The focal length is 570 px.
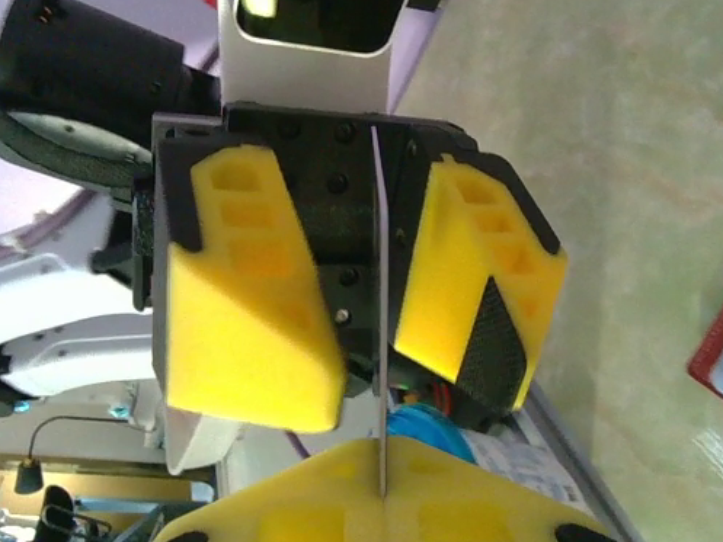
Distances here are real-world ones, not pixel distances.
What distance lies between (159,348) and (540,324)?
0.250ft

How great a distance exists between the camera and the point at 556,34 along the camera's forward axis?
0.43m

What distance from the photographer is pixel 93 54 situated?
0.638ft

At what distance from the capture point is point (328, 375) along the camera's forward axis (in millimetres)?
93

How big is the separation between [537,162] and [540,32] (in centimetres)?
11.7

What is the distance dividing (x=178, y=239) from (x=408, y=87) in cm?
59.0

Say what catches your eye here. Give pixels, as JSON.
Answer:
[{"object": "card", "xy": [383, 316]}]

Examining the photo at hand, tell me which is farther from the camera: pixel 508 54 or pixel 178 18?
pixel 178 18

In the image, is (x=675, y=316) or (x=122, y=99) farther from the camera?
(x=675, y=316)

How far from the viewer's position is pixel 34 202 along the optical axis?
641 mm

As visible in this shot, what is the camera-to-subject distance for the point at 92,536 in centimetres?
243.6

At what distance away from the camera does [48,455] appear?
3.18 metres

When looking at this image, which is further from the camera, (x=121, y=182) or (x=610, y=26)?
(x=610, y=26)

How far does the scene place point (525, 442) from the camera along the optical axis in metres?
0.38

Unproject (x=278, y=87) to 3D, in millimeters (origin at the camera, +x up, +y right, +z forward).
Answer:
(49, -22, 151)

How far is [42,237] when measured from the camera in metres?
0.31

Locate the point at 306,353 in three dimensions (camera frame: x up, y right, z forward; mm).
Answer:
(-13, -9, 94)

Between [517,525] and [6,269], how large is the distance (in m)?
0.33
